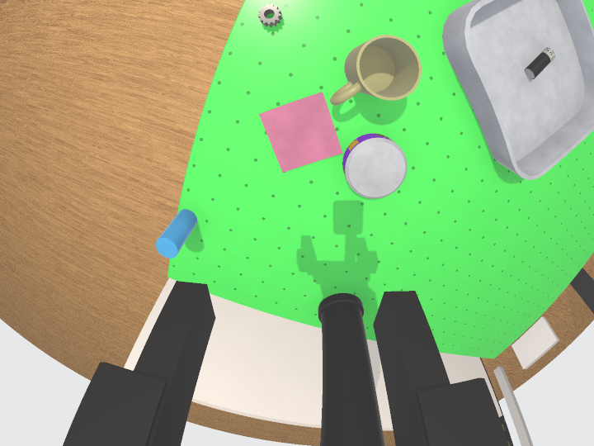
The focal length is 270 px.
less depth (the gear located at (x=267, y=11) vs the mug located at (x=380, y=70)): the gear
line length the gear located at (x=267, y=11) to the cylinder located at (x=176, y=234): 12.5 inches
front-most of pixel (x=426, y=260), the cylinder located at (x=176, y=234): the cylinder located at (x=176, y=234)
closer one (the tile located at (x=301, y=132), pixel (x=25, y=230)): the tile located at (x=301, y=132)
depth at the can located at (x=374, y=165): 13.0 inches
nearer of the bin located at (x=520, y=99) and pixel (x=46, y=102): the bin located at (x=520, y=99)
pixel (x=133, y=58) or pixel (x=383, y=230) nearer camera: pixel (x=383, y=230)
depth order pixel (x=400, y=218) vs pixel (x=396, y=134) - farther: pixel (x=400, y=218)
